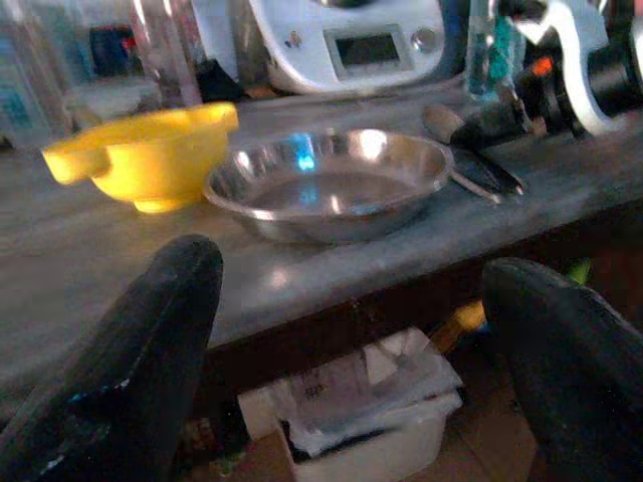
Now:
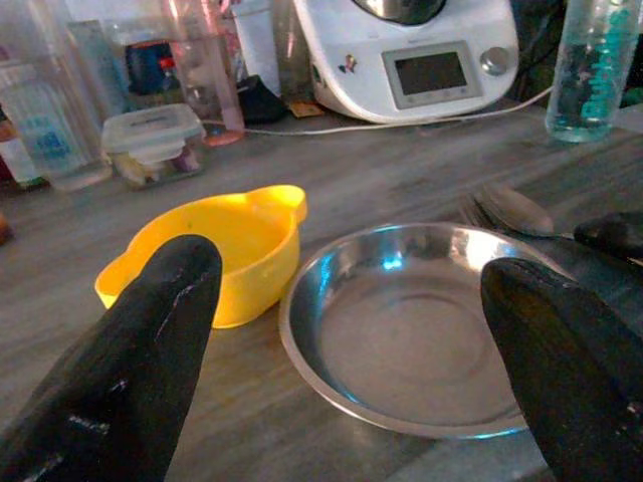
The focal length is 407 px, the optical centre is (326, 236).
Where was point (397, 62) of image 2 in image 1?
[337, 41]
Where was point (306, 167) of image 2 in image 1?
[254, 125]
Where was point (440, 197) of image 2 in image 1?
hidden
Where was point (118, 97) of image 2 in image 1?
[81, 75]
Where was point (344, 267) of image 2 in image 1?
[265, 160]
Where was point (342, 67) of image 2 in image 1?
[287, 43]
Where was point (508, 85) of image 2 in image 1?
[437, 61]
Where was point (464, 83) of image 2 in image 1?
[397, 59]
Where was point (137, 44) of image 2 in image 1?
[100, 27]
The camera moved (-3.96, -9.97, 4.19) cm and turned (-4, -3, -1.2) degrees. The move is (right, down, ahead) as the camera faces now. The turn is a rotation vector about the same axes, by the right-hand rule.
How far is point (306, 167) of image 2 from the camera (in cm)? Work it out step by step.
In image 1: (254, 125)
Lens distortion: small
With the camera's turn undone = (254, 125) rotated by (4, 3, 1.2) degrees = (277, 94)
Parallax in y = 94 - 167 = -73 px
Pixels from centre = 94 - 236 = -142 px
Depth = (focal length * move down - pixels from centre * move ahead) / parallax = (407 * (-9.97) - (-142) * 4.19) / (-73) = (-4057.79 - (-594.98)) / (-73) = -3462.81 / (-73) = 47.4 cm
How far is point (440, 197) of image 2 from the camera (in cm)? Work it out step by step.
In image 1: hidden, so can't triangulate
Depth: about 37.4 cm
